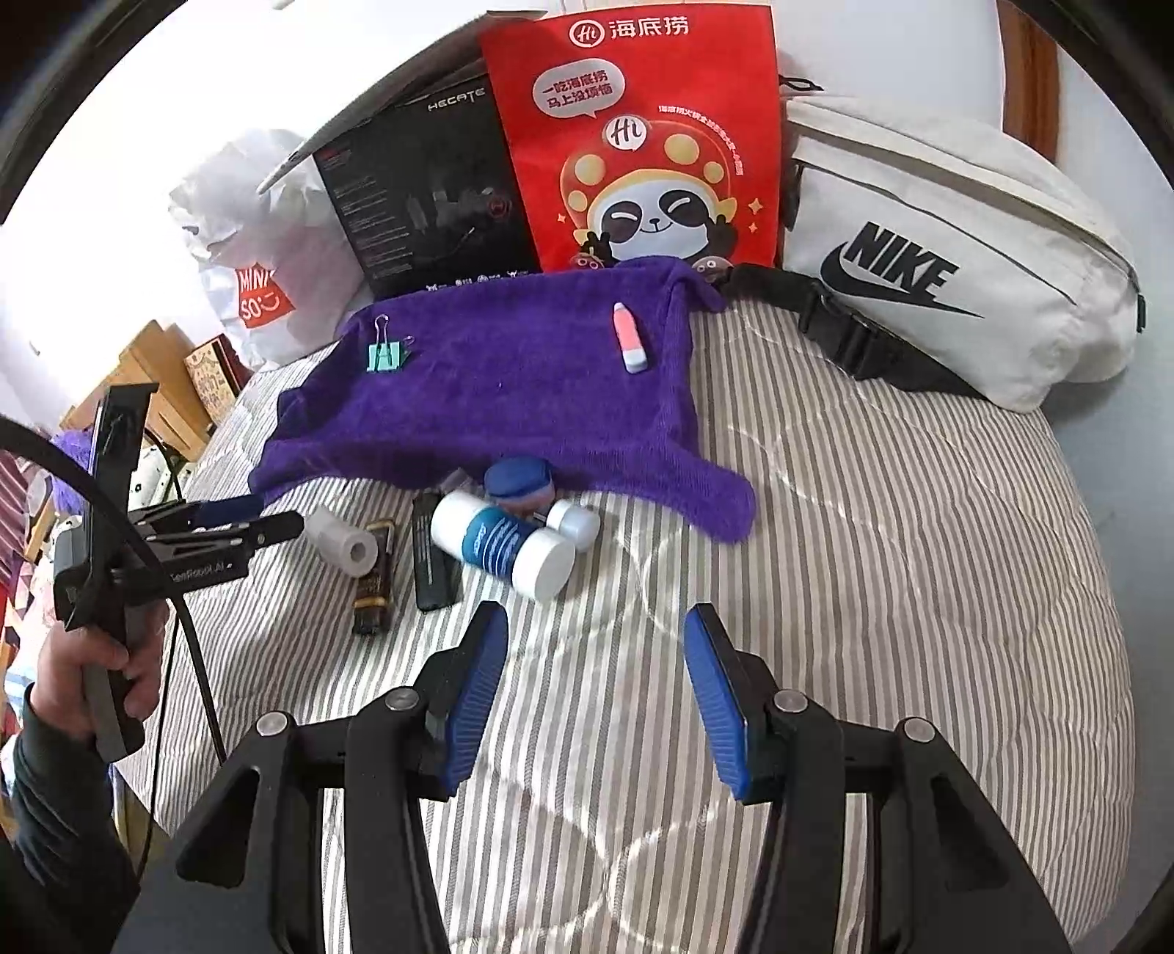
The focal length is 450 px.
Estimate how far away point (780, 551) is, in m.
0.226
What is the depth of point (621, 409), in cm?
29.9
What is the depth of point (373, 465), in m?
0.289
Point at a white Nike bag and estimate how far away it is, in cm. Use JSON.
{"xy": [939, 227], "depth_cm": 20.8}
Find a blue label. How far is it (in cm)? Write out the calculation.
Pixel: (495, 534)
Edges: (482, 568), (508, 513)
Span in pixels = sqrt((508 - 482)^2 + (568 - 513)^2) = 61 px
True span ≈ 3.1 cm
Distance from the camera = focal length * true span / span in pixels = 450 * 3.1 / 61 = 22.9 cm
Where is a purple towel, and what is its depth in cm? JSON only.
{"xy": [515, 365], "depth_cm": 34.8}
